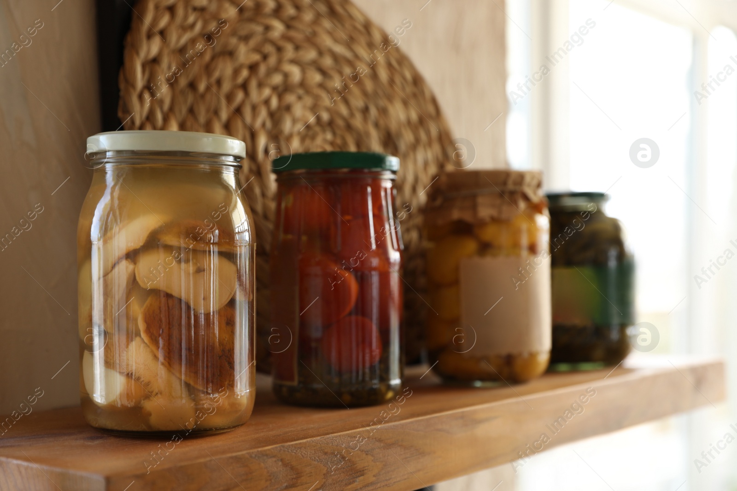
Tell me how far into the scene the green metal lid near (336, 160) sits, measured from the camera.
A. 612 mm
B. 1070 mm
A

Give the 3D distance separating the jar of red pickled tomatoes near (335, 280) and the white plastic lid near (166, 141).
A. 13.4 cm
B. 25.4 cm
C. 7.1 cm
A

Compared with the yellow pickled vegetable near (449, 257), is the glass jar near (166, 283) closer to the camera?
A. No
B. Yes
B

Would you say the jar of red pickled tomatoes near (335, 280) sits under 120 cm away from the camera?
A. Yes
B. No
A

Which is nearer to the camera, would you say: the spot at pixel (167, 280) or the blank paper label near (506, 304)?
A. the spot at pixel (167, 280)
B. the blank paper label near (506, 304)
A

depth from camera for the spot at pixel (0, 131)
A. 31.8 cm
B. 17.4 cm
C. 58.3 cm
C

